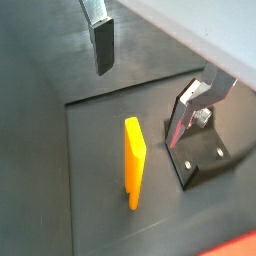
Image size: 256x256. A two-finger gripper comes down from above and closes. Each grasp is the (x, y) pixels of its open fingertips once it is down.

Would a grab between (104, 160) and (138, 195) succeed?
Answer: No

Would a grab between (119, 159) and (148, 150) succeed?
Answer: Yes

